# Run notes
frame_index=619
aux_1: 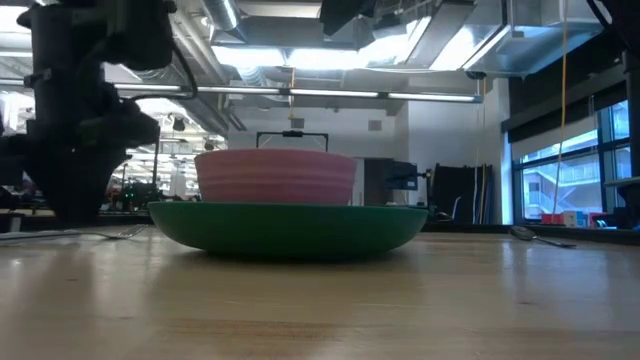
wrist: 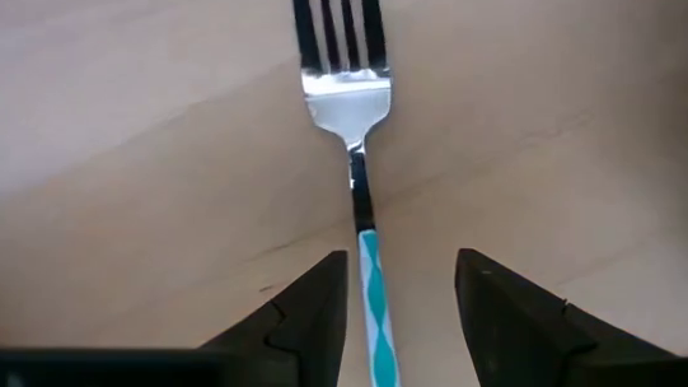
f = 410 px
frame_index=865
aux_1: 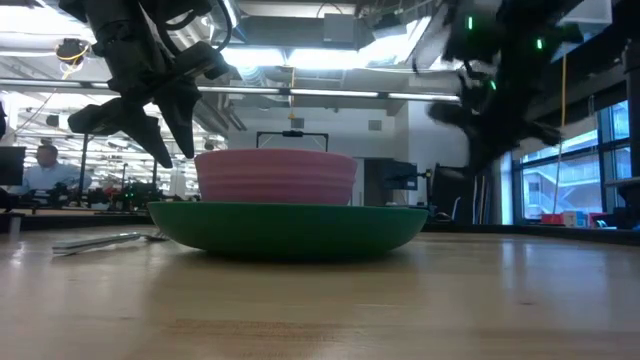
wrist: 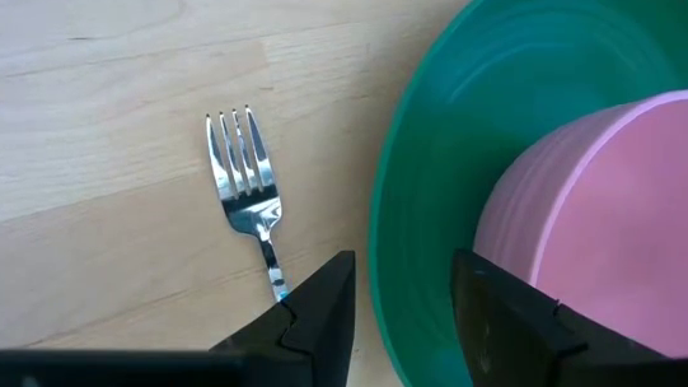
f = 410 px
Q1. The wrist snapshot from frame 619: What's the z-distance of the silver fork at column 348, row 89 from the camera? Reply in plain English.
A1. Maybe 11.3 cm.

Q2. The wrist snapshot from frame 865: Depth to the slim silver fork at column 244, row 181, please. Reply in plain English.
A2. 17.1 cm, roughly.

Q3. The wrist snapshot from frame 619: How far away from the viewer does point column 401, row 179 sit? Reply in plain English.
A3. It's 11.8 cm away.

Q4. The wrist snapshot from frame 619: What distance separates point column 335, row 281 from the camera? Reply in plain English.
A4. About 8.8 cm from the camera.

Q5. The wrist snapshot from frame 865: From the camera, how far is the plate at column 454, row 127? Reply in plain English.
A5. About 19.9 cm from the camera.

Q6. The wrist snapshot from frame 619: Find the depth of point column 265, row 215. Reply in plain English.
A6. Its depth is about 12.2 cm.

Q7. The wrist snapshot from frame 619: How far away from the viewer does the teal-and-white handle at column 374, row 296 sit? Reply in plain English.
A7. I'd say 12.4 cm.

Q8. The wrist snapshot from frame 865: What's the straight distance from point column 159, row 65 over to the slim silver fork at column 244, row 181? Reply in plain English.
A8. Just about 5.4 cm.

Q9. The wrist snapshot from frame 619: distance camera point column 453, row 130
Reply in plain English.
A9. The camera is 11.4 cm from point column 453, row 130.

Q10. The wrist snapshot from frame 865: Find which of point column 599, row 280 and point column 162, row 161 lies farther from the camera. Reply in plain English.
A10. Probably point column 599, row 280.

